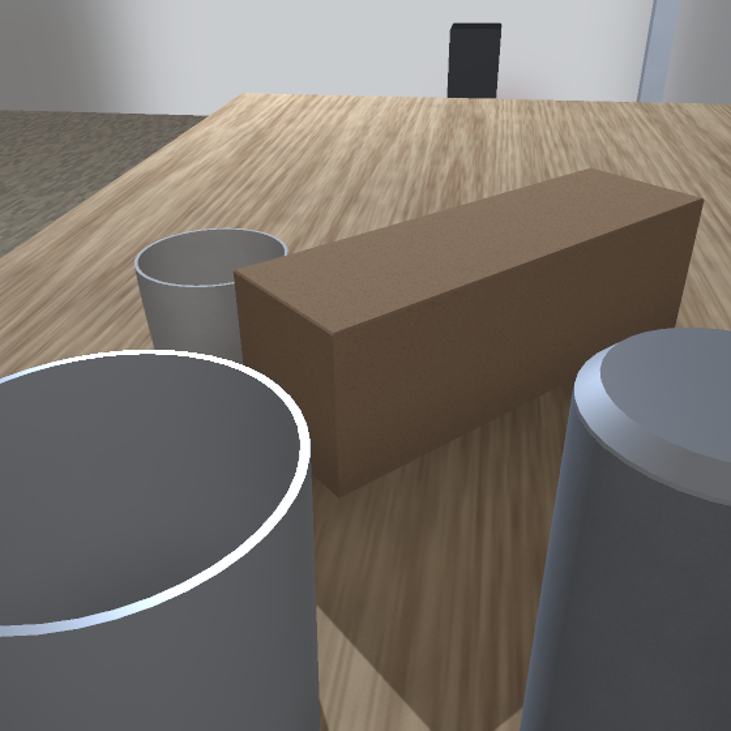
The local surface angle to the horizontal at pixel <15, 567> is 89 degrees.
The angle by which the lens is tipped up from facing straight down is 59 degrees.
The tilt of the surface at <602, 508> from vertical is 0 degrees.
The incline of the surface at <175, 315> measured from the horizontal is 87 degrees.
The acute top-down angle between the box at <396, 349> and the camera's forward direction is 53 degrees.
